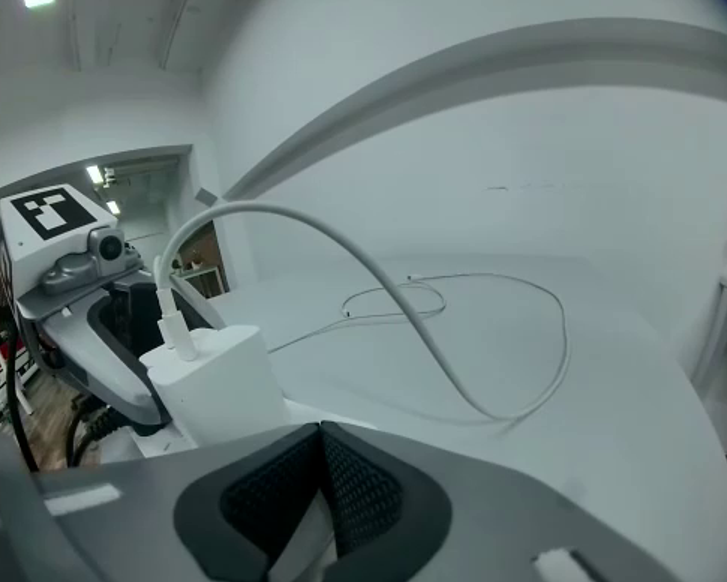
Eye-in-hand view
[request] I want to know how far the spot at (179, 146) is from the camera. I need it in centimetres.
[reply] 169 centimetres
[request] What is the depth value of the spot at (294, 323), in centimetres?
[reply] 36 centimetres
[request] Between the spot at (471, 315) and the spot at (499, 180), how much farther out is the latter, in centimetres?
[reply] 45 centimetres
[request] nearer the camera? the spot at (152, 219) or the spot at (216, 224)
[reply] the spot at (216, 224)
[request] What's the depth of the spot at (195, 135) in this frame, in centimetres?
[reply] 175 centimetres
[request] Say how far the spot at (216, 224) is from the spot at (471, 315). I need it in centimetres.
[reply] 275 centimetres
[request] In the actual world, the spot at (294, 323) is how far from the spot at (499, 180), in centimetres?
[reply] 88 centimetres
